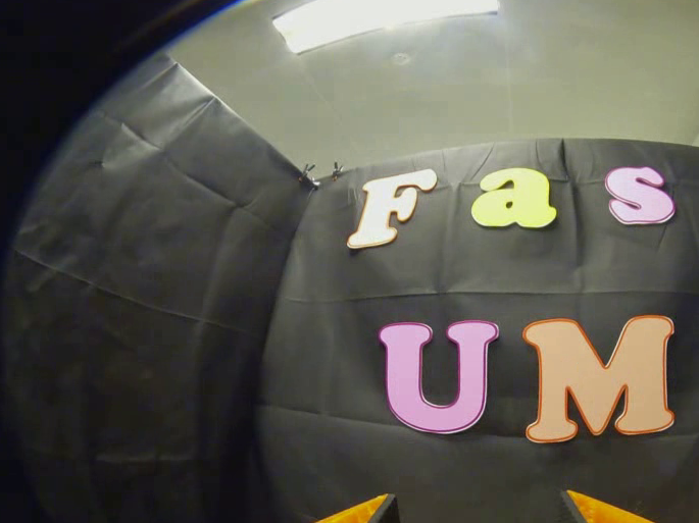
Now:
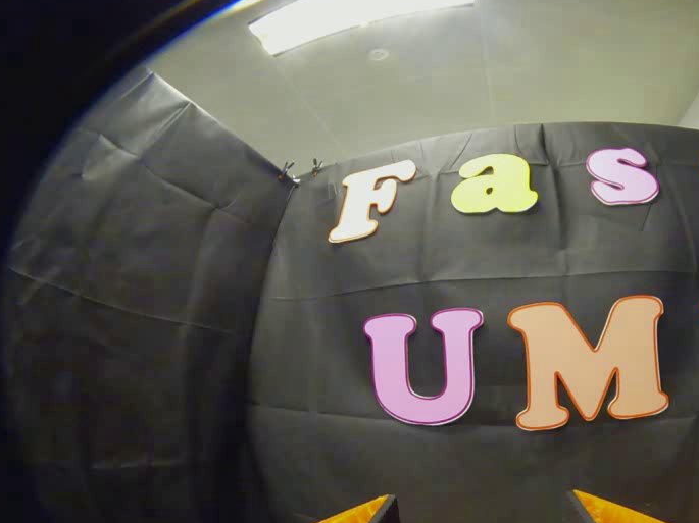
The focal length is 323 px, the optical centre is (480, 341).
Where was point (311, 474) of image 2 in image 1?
[318, 476]
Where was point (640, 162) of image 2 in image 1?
[657, 182]
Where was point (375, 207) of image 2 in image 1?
[394, 215]
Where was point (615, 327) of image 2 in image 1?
[627, 346]
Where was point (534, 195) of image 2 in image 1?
[553, 211]
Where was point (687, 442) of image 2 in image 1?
[689, 459]
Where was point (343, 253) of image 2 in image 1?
[361, 259]
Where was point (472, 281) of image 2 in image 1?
[489, 295]
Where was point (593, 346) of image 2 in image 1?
[604, 363]
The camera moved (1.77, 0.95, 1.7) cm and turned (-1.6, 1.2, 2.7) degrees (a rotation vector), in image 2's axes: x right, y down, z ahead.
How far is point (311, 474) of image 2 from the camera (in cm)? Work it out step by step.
Match in image 1: (318, 476)
Lens distortion: too large to triangulate
Depth by eye ~ 69.6 cm
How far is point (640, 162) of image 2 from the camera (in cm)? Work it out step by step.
Match in image 1: (657, 182)
Lens distortion: too large to triangulate
Depth by eye ~ 65.1 cm
